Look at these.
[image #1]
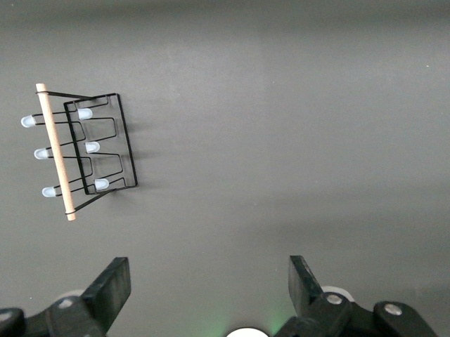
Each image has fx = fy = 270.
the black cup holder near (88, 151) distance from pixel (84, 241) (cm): 31
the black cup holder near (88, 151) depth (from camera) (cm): 52
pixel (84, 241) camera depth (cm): 70
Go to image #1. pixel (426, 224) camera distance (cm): 67
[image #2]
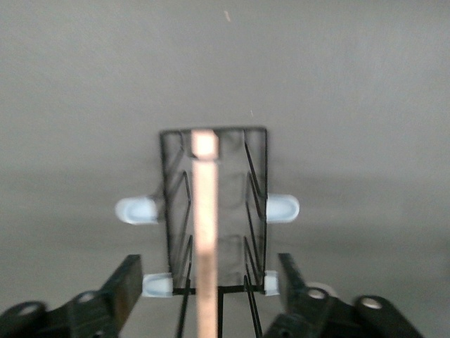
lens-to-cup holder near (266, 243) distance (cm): 38
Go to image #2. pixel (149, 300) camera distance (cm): 39
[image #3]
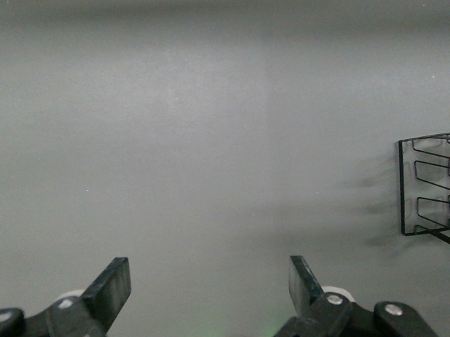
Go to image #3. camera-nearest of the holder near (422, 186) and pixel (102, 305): pixel (102, 305)
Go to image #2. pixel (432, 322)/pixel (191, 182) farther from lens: pixel (432, 322)
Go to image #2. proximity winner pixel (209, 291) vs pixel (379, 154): pixel (209, 291)
